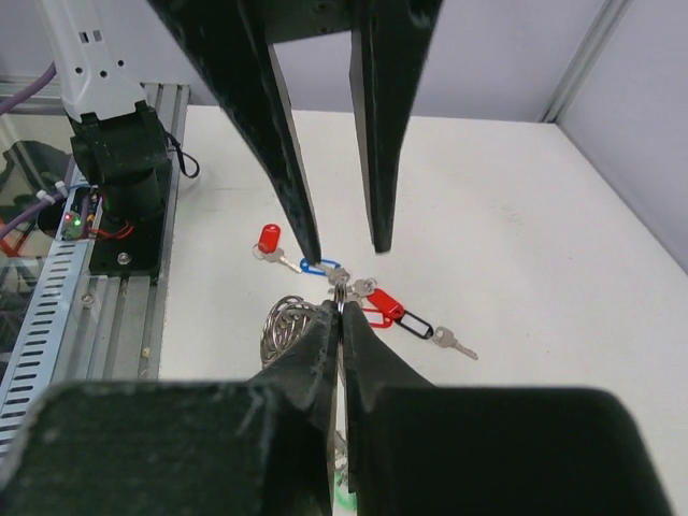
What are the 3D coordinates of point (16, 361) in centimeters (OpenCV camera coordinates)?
(-29.7, 9.1, 37.4)

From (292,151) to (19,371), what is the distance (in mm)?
397

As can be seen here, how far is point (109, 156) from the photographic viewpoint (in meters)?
0.396

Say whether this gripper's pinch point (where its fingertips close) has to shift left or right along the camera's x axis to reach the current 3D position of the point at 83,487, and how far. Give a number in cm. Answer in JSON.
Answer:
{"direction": "left", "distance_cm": 1.7}

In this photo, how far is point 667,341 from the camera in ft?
1.670

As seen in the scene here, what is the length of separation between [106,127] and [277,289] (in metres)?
0.229

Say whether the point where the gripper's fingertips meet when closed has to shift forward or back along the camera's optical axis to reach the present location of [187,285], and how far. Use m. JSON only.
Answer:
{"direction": "forward", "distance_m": 0.302}

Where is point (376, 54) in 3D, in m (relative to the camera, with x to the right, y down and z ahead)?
(0.007, -0.049, 0.098)

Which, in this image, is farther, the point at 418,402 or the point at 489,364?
the point at 489,364

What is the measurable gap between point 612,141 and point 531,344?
0.490 metres

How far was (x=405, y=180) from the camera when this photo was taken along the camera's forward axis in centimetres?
63.6

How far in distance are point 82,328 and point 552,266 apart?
1.845 ft

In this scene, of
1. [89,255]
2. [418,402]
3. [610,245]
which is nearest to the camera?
[418,402]

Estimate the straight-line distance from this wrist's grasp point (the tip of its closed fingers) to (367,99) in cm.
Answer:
7.3

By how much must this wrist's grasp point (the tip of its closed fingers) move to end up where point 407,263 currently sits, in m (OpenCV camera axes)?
(0.079, -0.014, 0.375)

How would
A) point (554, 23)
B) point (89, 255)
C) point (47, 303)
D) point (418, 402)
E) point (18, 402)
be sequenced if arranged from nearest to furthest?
point (418, 402)
point (18, 402)
point (47, 303)
point (89, 255)
point (554, 23)

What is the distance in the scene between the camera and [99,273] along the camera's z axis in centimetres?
44.3

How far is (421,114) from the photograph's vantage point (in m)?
0.836

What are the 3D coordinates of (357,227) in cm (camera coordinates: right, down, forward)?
(1.6, -4.4, 55.2)

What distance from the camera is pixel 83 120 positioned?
14.74 inches

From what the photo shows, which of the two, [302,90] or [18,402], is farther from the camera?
[302,90]

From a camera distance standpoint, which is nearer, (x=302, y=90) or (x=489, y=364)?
(x=489, y=364)

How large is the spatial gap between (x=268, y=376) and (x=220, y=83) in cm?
6.7

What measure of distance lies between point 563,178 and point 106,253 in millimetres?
699

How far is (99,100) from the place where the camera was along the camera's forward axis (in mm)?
373

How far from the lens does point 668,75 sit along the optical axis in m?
0.643

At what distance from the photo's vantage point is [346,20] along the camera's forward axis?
0.139 m
